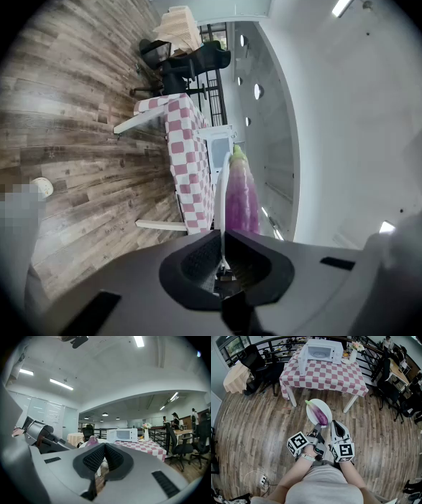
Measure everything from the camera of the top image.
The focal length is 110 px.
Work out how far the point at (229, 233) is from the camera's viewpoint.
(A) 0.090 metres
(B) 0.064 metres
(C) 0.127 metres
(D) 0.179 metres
A
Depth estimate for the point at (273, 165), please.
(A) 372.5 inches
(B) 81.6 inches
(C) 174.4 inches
C
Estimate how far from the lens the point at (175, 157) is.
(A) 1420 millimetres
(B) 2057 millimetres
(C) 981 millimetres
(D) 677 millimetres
D
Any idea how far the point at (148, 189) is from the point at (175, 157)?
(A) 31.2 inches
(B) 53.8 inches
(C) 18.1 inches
A
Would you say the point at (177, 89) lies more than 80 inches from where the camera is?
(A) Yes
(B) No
B
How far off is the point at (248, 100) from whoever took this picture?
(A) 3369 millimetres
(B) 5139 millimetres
B
